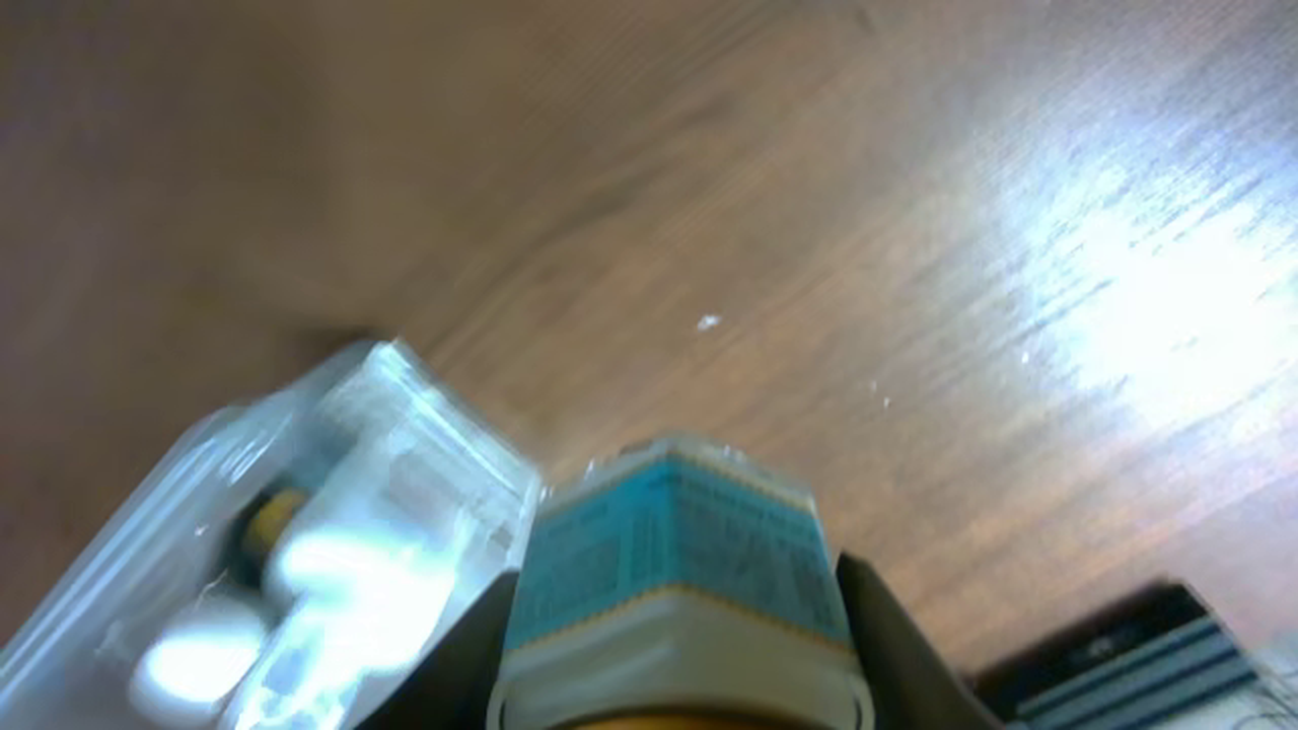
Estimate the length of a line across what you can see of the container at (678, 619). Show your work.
Actual size: about 3.6 cm
Edges: (520, 582), (834, 582)
Size in pixels = 834 - 520 = 314 px
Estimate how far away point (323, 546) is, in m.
0.212
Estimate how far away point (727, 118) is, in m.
0.242
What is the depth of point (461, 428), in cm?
28.5
